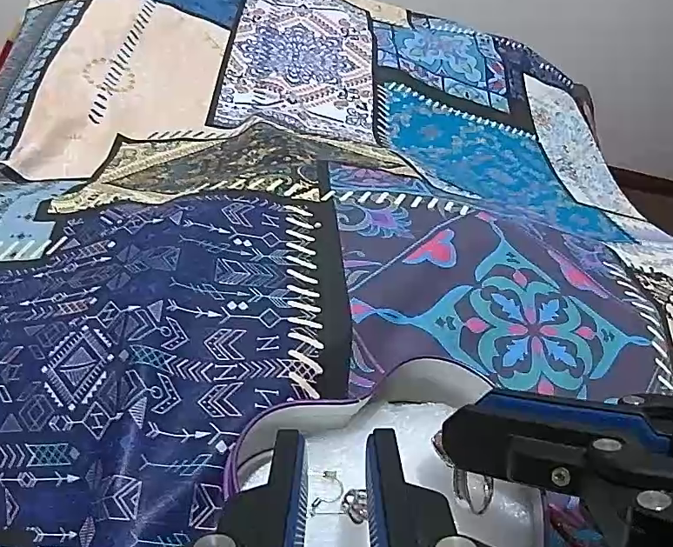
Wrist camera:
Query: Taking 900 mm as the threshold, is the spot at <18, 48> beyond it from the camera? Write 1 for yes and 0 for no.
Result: 0
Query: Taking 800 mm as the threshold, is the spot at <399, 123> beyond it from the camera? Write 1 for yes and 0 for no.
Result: 0
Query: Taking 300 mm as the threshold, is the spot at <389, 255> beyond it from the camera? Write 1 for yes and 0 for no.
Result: 0
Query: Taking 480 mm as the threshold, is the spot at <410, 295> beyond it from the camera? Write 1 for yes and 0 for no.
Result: 0
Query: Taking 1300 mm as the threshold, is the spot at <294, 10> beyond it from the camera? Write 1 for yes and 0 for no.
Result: 0
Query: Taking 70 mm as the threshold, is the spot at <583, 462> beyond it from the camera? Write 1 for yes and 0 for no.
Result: 1
